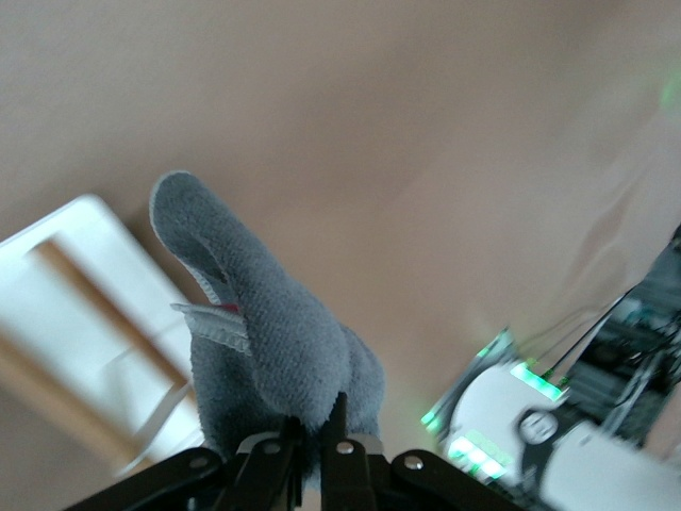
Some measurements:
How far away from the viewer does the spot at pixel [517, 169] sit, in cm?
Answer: 56.9 cm
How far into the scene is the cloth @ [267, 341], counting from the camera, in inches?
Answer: 5.3 in
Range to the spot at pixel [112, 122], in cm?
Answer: 29.6 cm
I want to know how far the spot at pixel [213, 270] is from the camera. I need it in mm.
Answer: 163 mm
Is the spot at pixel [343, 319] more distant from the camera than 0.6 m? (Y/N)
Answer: N
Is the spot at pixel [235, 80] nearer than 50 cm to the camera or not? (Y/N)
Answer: Y
